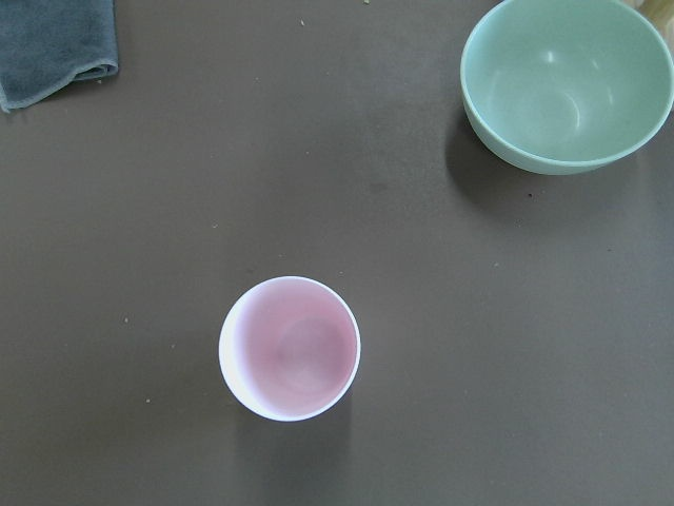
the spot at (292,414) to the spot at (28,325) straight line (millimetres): 236
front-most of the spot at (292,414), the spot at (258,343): spot at (292,414)
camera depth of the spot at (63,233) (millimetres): 383
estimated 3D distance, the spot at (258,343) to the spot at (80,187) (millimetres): 206
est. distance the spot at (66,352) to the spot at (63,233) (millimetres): 94
